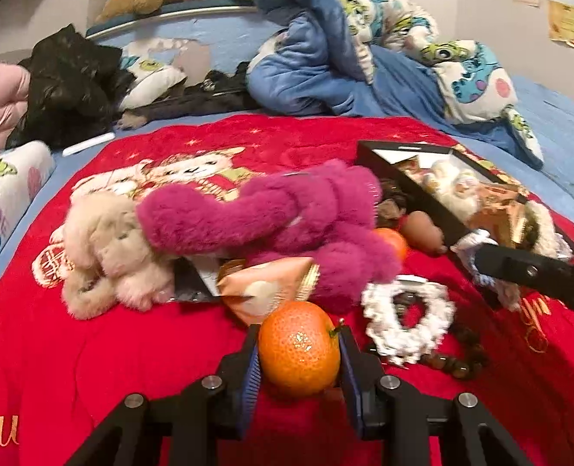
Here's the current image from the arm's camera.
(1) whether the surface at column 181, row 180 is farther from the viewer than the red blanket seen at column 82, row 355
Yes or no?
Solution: yes
